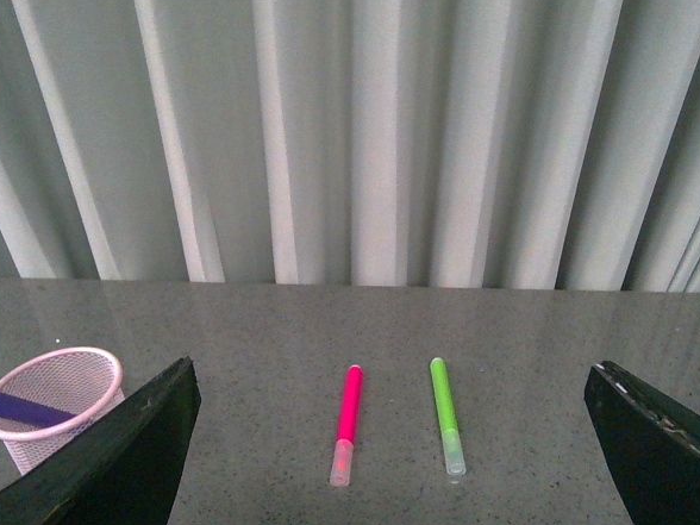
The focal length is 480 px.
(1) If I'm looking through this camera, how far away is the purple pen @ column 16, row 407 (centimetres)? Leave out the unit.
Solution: 30.4
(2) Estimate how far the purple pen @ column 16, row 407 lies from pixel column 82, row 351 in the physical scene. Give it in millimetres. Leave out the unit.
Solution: 74
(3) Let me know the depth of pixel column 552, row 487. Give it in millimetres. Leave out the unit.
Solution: 375
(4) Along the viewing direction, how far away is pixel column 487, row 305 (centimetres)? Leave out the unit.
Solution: 61.2
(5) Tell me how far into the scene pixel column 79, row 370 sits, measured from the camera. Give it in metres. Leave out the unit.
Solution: 0.376
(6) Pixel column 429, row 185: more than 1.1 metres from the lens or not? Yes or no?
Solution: No.
